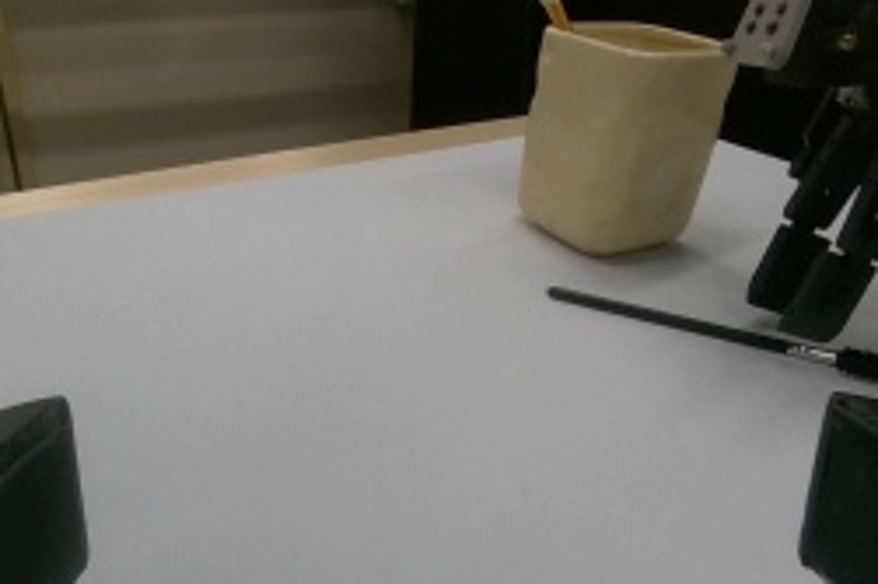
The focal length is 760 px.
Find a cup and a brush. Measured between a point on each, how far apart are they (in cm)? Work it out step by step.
Cup: at (631, 78), depth ≈ 36.9 cm
Brush: at (869, 365), depth ≈ 33.7 cm
Difference across the image ≈ 17.0 cm
Depth difference = 36.9 - 33.7 = 3.2 cm
Straight-line distance = √(difference across the image² + depth difference²) = √(17.0² + 3.2²) = 17.3 cm
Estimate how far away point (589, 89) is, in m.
0.385
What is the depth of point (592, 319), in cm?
36.5
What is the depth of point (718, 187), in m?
0.546
